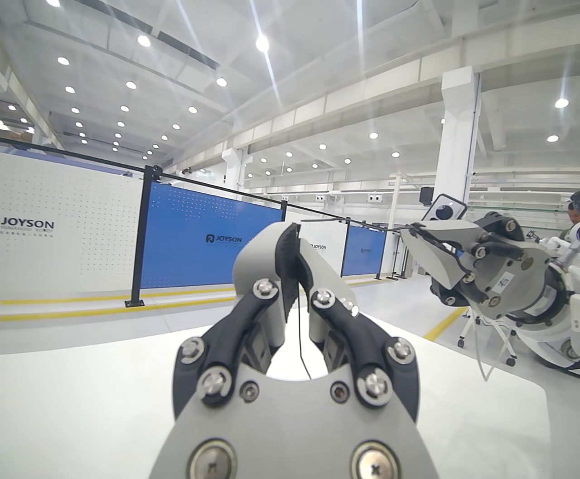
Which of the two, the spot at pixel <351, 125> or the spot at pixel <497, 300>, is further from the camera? the spot at pixel <351, 125>
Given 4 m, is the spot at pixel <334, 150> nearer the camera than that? no
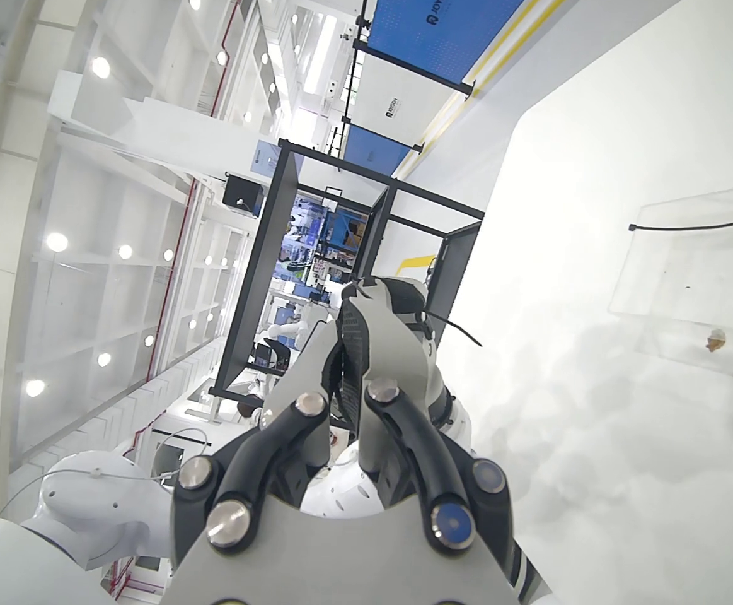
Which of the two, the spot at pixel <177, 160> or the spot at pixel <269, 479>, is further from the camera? the spot at pixel <177, 160>
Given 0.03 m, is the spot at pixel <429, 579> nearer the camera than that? no
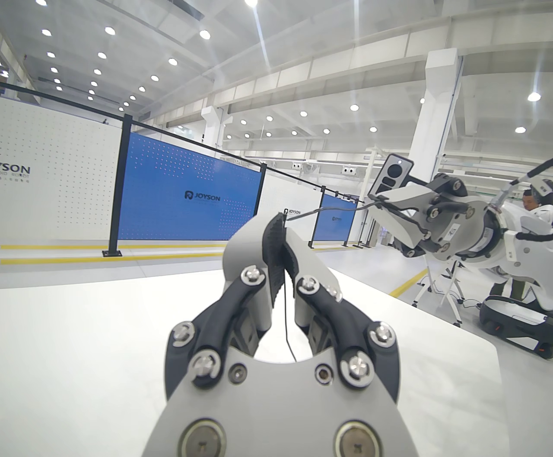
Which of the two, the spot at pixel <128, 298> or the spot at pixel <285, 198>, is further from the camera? the spot at pixel <285, 198>
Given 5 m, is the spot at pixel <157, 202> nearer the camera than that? yes
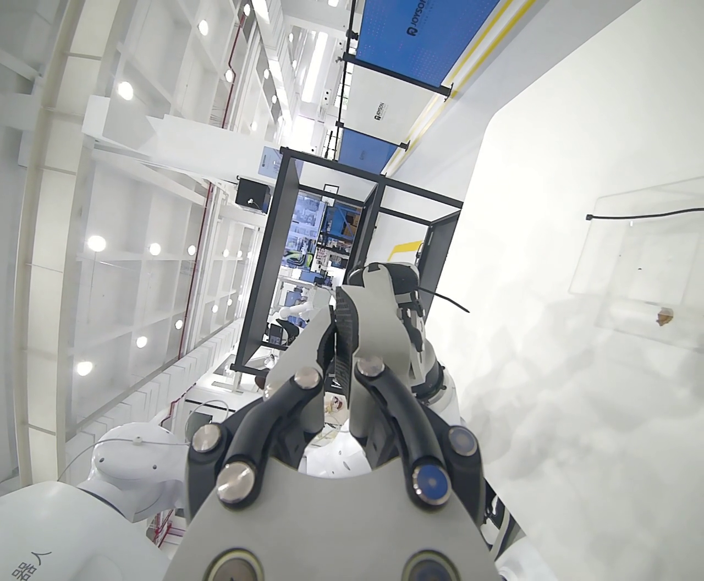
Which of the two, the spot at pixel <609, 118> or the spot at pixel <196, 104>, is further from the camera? the spot at pixel <196, 104>
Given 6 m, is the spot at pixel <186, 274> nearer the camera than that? yes
